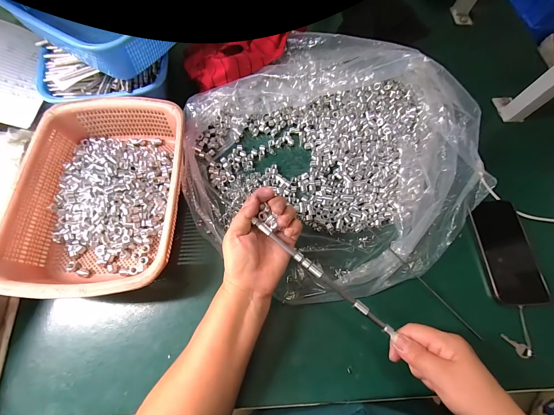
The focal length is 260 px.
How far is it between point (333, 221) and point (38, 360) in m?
0.440

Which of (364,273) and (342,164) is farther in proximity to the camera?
(342,164)

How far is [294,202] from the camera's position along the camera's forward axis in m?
0.421

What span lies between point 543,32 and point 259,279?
152.4 centimetres

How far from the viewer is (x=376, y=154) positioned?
17.45 inches

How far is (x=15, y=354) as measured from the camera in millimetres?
333

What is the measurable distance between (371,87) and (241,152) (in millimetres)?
264

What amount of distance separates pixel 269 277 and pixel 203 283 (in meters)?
0.124

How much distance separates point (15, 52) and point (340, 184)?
640mm

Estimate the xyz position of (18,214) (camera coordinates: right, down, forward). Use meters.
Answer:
(-0.342, 0.009, 0.338)

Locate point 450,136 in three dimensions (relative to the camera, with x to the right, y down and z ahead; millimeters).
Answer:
(273, -112, 403)

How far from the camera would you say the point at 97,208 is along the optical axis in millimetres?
368

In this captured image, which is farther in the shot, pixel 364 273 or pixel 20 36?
pixel 20 36

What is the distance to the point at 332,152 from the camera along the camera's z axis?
0.448 m

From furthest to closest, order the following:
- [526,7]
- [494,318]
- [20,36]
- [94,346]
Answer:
[526,7], [20,36], [494,318], [94,346]

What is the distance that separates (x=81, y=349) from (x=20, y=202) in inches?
8.34

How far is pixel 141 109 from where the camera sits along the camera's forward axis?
0.411m

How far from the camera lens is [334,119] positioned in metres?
0.472

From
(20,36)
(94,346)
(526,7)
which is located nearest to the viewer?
(94,346)

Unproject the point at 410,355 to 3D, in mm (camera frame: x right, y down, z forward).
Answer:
(146, 162, 280)

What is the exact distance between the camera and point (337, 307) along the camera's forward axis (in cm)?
36.6

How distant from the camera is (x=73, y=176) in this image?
39.2 centimetres

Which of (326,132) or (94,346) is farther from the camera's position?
(326,132)
